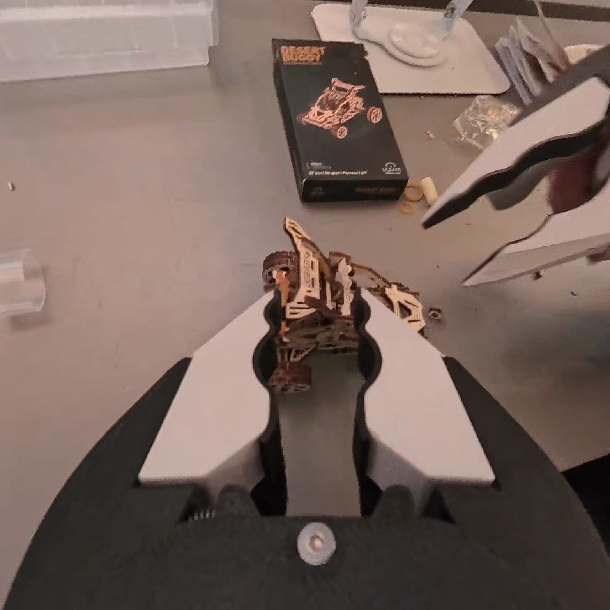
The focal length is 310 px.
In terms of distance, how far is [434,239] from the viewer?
0.909ft

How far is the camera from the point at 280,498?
0.175 m

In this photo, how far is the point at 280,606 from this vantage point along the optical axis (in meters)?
0.040

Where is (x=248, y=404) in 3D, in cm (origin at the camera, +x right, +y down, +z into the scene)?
(-1.4, 2.5, 7.7)

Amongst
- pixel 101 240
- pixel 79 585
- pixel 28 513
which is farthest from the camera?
pixel 101 240

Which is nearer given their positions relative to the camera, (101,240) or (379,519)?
(379,519)

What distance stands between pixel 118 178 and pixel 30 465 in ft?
0.683

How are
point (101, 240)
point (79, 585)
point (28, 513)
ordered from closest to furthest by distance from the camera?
point (79, 585) → point (28, 513) → point (101, 240)

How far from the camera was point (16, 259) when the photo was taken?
200 mm

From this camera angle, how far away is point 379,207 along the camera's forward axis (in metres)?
0.285

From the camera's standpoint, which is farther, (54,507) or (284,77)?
(284,77)

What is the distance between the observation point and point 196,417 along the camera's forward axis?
0.074 m

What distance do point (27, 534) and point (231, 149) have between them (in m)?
0.298

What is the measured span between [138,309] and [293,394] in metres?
0.119

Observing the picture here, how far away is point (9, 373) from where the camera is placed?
0.623 feet

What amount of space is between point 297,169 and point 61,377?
22.5 centimetres

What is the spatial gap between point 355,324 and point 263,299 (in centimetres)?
3.9

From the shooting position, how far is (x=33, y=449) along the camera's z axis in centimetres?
17.4

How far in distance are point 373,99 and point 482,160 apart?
0.580 ft

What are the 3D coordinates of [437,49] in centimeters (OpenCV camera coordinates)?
(16.2, -30.8, 39.6)

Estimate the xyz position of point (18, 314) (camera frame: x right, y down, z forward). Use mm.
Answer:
(-180, 7, 206)

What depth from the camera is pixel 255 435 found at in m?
0.069
